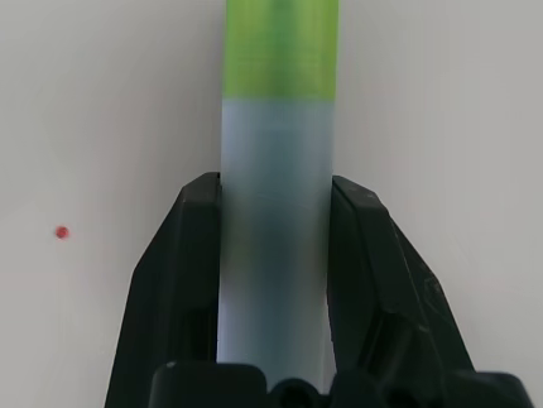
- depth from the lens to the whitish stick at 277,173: 0.11 meters
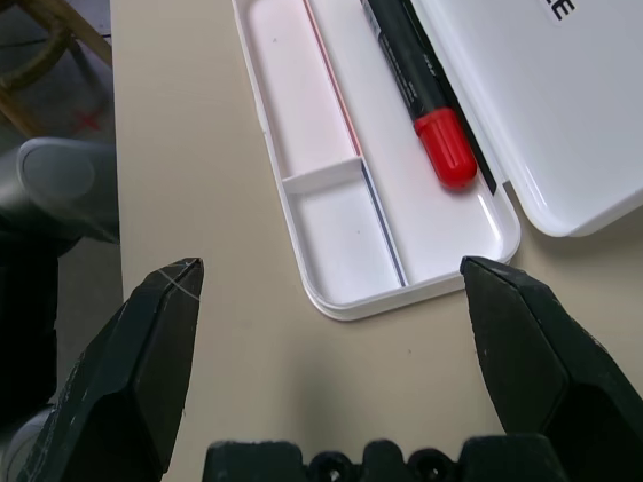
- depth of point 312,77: 0.23 meters
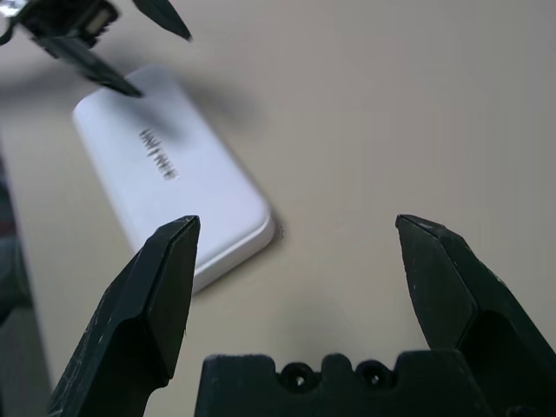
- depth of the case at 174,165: 0.26 meters
